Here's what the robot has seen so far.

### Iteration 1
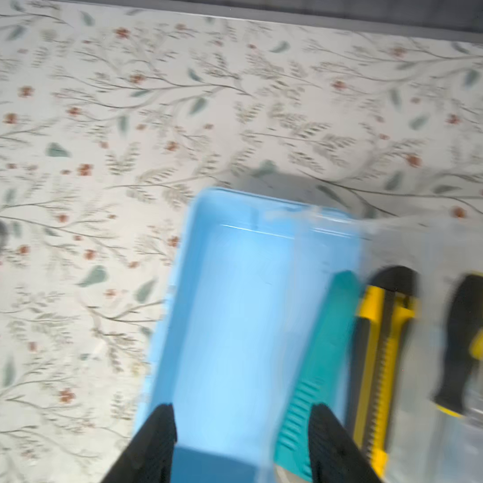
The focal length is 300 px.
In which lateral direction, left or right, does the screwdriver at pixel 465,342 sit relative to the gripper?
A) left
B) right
B
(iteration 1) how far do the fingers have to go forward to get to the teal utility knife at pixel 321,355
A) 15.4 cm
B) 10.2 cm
B

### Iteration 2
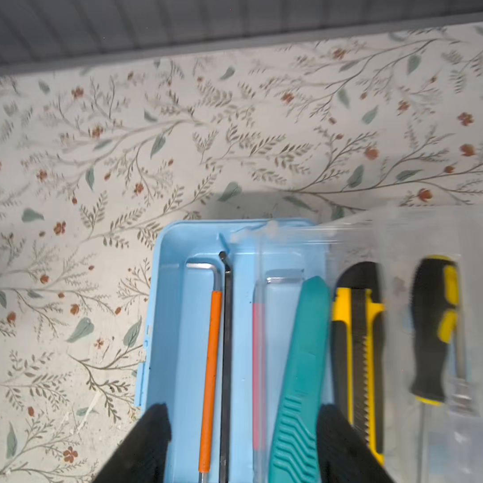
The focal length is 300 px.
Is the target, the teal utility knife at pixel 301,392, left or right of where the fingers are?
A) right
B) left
A

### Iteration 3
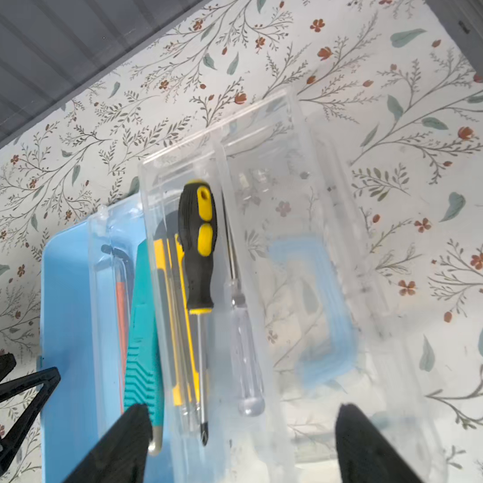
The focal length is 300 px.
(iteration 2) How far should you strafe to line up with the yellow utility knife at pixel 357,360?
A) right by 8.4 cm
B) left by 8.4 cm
A
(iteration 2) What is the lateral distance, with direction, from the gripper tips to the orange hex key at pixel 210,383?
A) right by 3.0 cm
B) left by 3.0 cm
B
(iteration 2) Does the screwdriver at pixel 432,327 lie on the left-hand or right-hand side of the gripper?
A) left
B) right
B
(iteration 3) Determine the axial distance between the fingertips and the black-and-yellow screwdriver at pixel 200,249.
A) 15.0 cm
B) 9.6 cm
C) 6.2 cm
A
